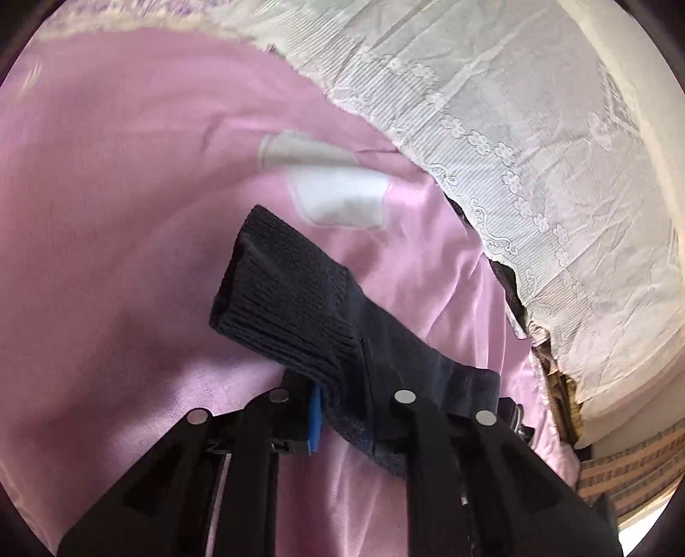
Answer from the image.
- the surface at 275,157–the sleeve cuff at 282,294 distance: 12cm
- distance from the surface at 223,110 to the surface at 428,149: 40cm
- nearer of the sleeve cuff at 282,294 and the surface at 275,157: the sleeve cuff at 282,294
- depth to the surface at 242,74: 19cm
- more distant of the surface at 296,289 / the surface at 473,83: the surface at 473,83
- estimated 3D distance, the surface at 335,130 to the surface at 296,289: 25cm
- distance from the surface at 242,74 to the surface at 473,83: 41cm
